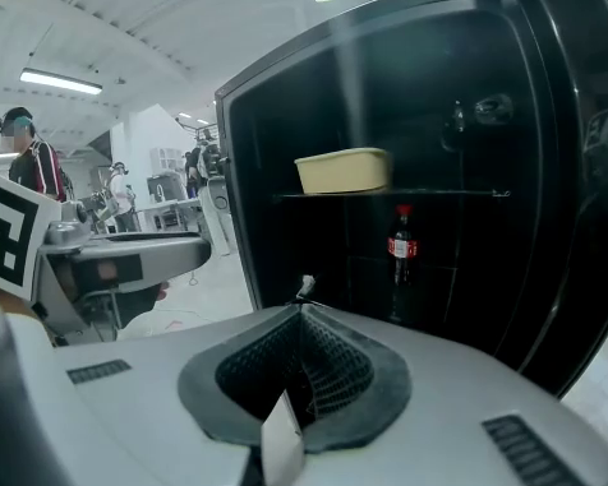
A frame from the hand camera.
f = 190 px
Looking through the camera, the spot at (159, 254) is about 12.7 cm away.
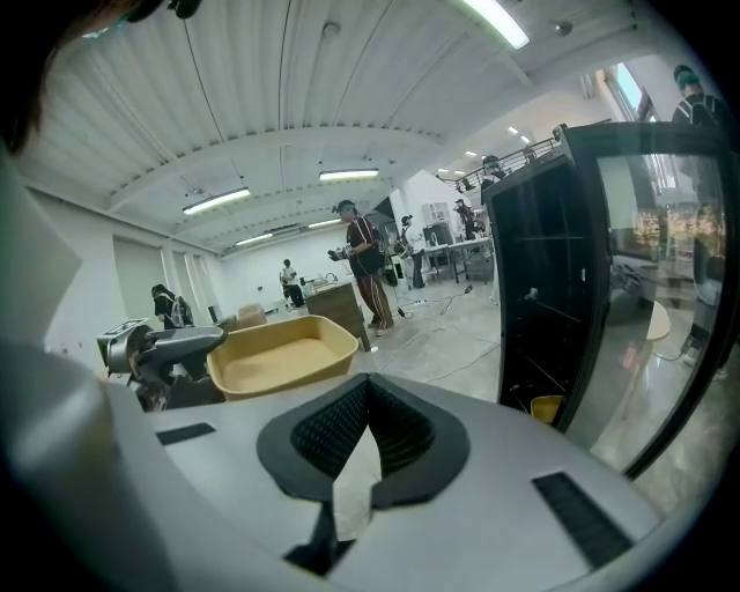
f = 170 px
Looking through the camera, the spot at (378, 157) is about 271.4 cm away.
